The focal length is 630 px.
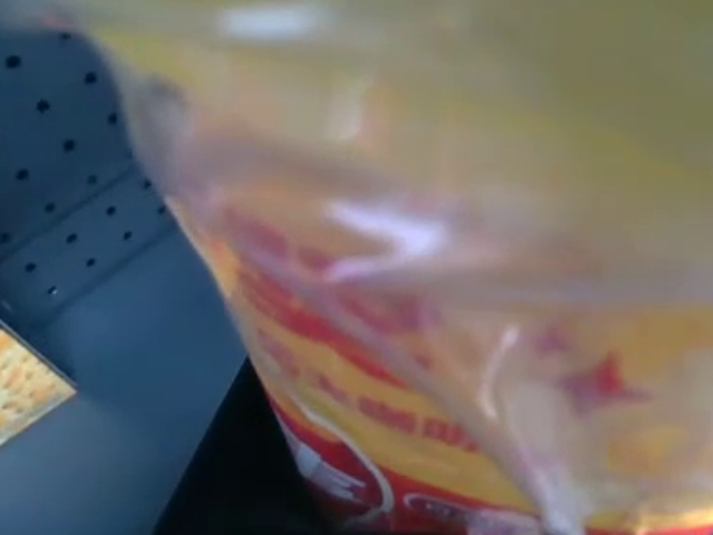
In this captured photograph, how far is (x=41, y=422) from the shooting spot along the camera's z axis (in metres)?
0.362

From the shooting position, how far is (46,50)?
296 mm

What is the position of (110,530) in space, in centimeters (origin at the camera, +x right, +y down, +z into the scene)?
(-12.7, 13.6, 33.6)

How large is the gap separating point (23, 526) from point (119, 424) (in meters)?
0.065

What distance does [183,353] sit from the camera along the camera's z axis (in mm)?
387

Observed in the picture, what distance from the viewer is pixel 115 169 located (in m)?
0.364

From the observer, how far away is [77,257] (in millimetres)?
383

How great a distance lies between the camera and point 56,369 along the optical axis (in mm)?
353

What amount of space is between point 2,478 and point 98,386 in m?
0.064

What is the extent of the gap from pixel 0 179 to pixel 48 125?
3.5cm

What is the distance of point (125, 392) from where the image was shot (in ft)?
1.227

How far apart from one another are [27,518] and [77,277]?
0.444 ft

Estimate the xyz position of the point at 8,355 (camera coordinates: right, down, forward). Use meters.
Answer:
(-0.169, 0.043, 0.320)

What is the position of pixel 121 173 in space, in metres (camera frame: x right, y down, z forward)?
(-0.132, -0.053, 0.368)

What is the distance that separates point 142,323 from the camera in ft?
1.289

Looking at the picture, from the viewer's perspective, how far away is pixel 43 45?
0.293 m
